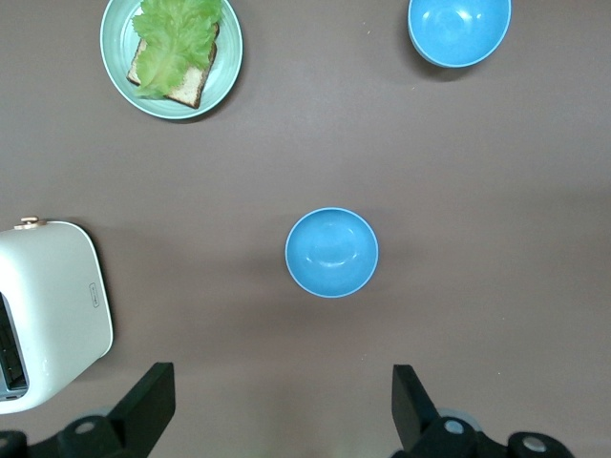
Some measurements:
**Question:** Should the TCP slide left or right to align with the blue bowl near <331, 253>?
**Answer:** right

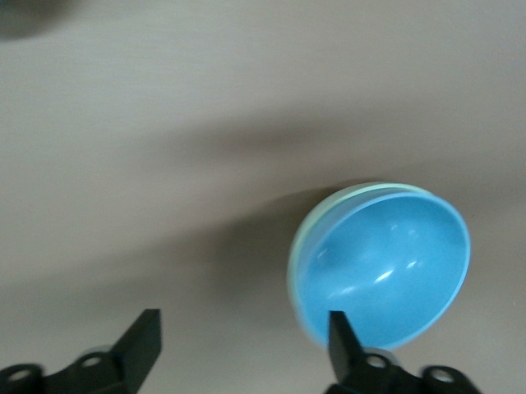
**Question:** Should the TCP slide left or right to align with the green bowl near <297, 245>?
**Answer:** right

